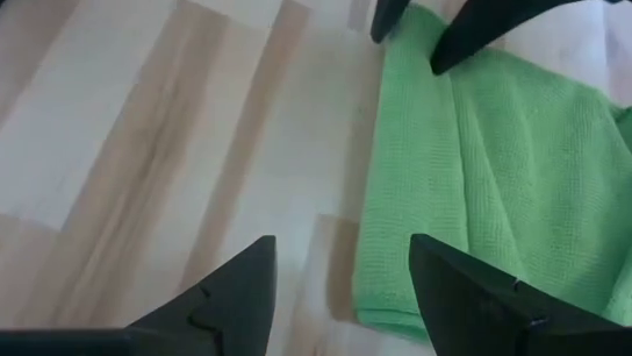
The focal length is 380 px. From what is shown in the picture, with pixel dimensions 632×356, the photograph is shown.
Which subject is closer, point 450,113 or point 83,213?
point 83,213

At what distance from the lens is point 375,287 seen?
15.2 centimetres

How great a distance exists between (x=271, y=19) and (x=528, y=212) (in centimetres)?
16.0

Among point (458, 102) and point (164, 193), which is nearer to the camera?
point (164, 193)

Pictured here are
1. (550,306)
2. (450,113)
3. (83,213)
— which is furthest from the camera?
(450,113)

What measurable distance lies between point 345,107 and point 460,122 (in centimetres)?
6.4

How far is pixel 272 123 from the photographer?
16.9 cm

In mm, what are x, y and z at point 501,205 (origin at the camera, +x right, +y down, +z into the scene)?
(90, 13, 185)

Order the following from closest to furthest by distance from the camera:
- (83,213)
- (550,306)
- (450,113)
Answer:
(550,306), (83,213), (450,113)

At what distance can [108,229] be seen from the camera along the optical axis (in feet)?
0.44

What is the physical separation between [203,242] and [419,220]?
0.09 m

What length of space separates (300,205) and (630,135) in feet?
0.69

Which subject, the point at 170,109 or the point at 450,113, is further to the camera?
the point at 450,113

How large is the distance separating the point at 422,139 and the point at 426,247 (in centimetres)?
10.3

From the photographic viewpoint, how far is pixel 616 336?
45mm

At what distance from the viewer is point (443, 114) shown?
198 millimetres

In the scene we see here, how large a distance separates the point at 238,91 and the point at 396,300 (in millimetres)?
112

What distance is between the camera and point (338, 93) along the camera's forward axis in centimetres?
18.5

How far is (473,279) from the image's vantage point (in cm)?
7.6

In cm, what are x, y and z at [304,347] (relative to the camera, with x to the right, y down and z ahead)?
(-0.4, 6.5, 14.4)

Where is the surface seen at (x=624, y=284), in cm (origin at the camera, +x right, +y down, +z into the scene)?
(14.7, 5.1, 18.1)

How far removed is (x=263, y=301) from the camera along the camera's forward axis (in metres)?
0.08

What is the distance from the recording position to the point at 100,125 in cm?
14.5
